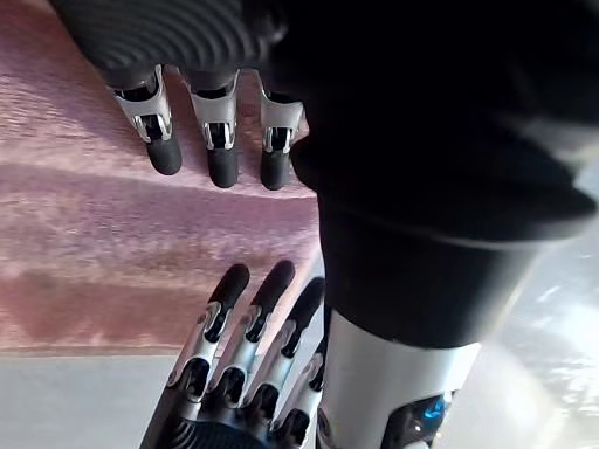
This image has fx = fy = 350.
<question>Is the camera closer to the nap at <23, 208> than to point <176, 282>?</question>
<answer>yep</answer>
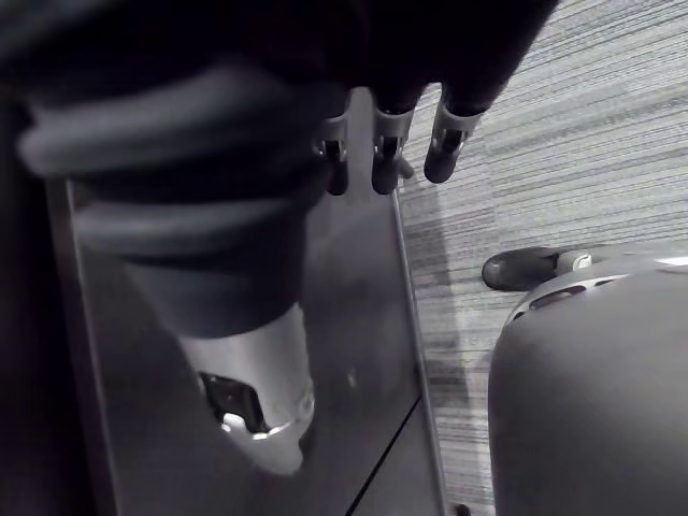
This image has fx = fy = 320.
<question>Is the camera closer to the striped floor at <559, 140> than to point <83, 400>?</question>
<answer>nope</answer>
